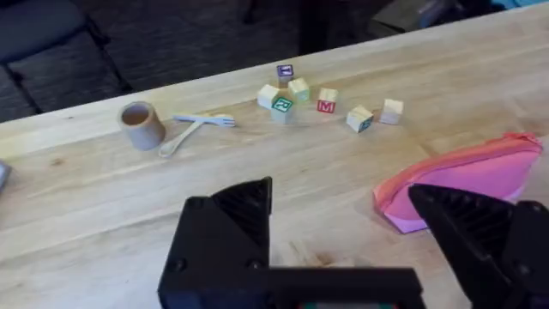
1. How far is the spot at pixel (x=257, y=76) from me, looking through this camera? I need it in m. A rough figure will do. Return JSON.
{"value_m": 0.62}
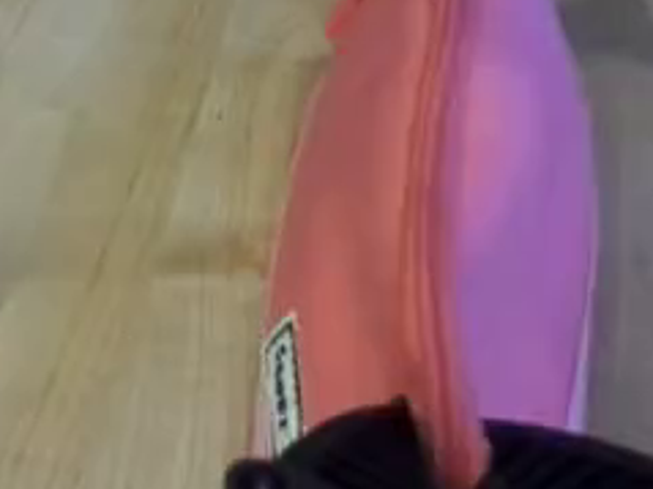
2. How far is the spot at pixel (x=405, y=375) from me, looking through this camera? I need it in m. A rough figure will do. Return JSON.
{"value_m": 0.19}
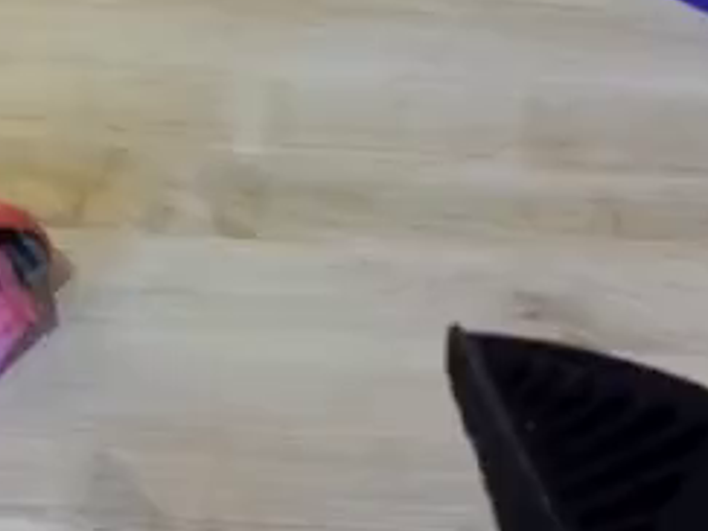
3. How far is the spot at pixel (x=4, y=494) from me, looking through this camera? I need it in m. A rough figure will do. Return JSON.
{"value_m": 0.44}
